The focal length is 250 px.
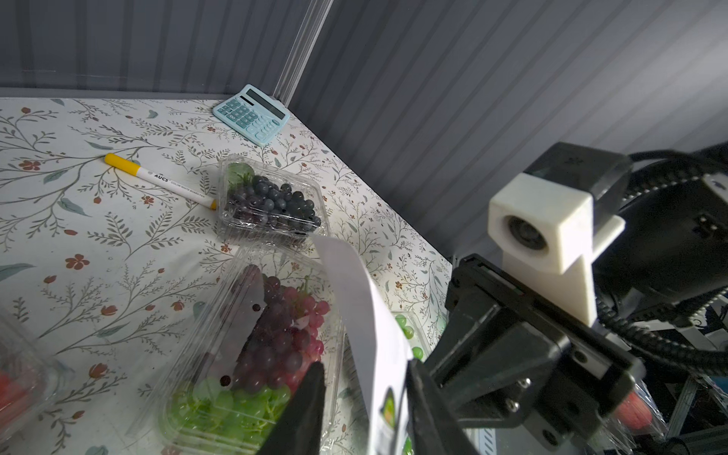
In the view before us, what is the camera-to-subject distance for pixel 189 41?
0.499m

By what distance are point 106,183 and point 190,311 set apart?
19.7 centimetres

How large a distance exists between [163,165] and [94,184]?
89mm

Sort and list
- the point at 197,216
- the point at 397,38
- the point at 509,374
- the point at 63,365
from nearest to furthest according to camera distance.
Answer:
the point at 509,374 → the point at 63,365 → the point at 197,216 → the point at 397,38

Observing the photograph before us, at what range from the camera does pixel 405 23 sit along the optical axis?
2.123ft

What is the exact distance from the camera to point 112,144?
0.363 meters

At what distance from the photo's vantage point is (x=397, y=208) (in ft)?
2.692

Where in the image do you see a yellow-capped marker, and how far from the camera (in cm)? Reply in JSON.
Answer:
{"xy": [158, 179], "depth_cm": 35.7}

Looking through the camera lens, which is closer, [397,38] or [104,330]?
[104,330]

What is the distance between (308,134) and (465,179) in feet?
1.530

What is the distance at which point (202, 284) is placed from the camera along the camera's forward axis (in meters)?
0.317

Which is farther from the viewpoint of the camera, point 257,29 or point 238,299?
point 257,29

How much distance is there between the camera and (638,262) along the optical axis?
147mm

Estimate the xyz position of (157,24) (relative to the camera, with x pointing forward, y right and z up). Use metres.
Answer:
(0.437, -0.355, 0.326)

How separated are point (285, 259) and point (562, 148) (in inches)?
14.88

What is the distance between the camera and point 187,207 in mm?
371

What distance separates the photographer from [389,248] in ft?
2.049

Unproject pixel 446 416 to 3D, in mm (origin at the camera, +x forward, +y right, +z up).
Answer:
(67, 22, -47)
